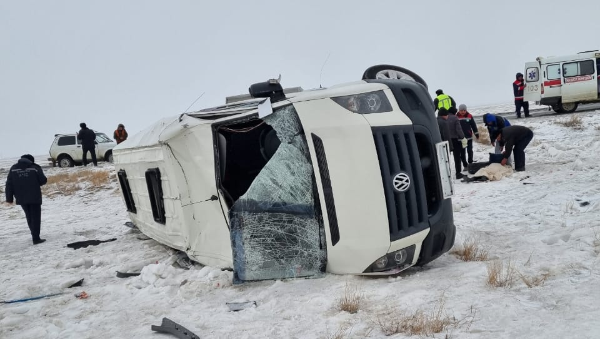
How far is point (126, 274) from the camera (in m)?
5.04
